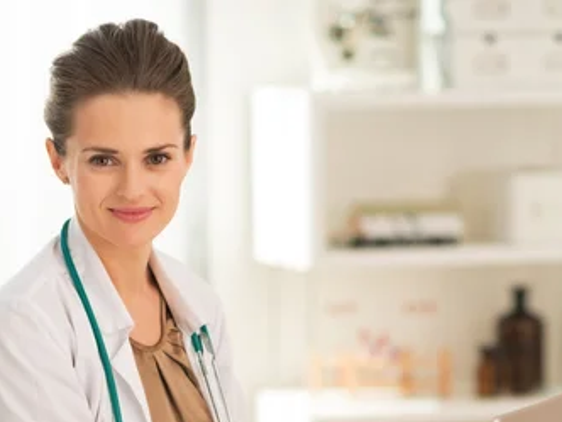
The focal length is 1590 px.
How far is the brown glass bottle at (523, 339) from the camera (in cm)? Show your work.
Edge pixels: (520, 284), (520, 394)
Real size ≈ 26.3 cm
Size in pixels = 394 − 284 = 110 px
Distance = focal length × real size ÷ size in pixels = 1590 × 26.3 ÷ 110 = 380.2 cm
